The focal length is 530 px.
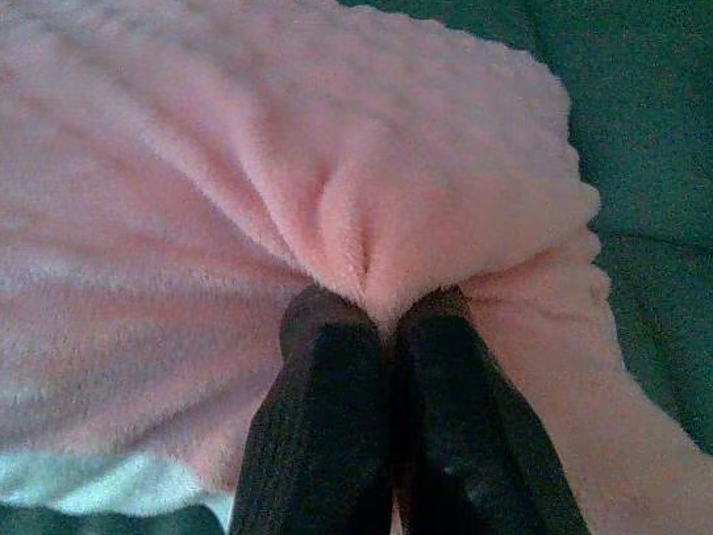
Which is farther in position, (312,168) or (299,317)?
(312,168)

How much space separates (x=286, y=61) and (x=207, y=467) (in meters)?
0.111

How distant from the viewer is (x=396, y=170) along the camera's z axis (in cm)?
10.0

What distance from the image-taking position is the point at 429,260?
8.6cm

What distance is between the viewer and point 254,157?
0.105 metres

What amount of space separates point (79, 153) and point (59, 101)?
0.024 metres

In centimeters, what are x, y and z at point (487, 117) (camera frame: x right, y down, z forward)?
(3.9, -4.5, 15.8)

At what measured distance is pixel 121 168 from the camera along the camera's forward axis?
0.369 feet

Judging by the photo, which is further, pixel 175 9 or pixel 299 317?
pixel 175 9

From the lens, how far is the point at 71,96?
0.130 m

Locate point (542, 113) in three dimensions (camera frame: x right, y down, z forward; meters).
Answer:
(0.067, -0.056, 0.193)

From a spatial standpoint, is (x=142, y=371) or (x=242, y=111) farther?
(x=242, y=111)

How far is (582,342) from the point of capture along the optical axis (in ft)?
0.359

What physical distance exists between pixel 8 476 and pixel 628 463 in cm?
11.4

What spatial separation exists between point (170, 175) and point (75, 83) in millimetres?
50

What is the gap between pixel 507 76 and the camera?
0.202 meters

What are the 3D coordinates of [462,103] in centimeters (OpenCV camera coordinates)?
(3.2, -5.0, 16.1)

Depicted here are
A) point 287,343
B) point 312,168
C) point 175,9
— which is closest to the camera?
point 287,343

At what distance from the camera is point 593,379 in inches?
4.05

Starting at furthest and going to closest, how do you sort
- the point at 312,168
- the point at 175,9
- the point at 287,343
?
the point at 175,9 → the point at 312,168 → the point at 287,343

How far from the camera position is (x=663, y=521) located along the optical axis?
0.265 ft

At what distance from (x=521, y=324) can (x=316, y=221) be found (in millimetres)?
46

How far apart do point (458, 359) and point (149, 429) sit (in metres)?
0.058
